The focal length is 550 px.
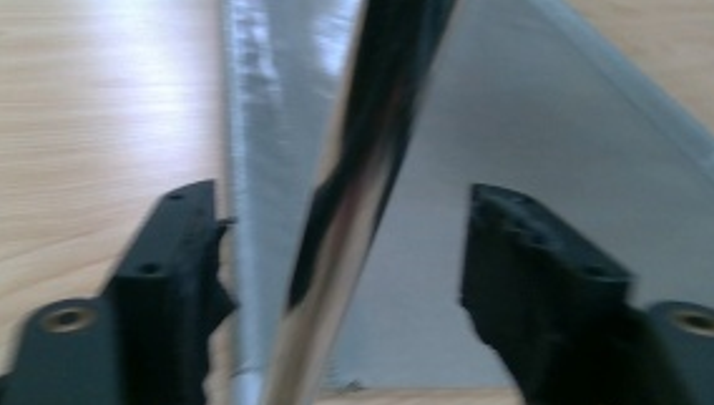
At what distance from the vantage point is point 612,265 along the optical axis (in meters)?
0.08

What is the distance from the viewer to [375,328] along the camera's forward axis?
17.8cm

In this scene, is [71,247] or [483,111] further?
[483,111]

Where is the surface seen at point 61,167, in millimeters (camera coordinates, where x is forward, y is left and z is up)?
(194, 111, 13)

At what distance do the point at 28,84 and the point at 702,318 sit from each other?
0.25 metres

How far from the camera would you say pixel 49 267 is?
16.1 centimetres

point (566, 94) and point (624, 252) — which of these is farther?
point (566, 94)

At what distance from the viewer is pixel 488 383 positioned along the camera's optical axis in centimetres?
17.4

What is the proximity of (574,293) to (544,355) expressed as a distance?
10 millimetres

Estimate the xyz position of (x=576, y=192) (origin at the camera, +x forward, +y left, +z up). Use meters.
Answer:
(0.267, -0.100, 0.004)

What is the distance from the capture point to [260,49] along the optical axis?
0.974ft

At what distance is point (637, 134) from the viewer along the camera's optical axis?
327 mm

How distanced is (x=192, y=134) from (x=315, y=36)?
0.13 metres

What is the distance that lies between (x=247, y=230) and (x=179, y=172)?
4.0cm

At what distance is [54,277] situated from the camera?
15.8 cm

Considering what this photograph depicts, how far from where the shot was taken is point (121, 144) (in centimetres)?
21.2

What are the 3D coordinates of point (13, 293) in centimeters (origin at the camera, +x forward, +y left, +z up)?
(15.1, 10.2, -2.7)

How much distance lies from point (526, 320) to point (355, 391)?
0.09 metres

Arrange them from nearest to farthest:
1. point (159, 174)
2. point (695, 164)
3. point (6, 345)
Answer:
point (6, 345)
point (159, 174)
point (695, 164)

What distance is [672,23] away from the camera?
503mm

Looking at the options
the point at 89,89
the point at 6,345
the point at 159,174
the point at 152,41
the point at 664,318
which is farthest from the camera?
the point at 152,41

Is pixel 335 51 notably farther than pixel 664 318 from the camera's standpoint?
Yes

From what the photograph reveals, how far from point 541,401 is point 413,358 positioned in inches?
3.72
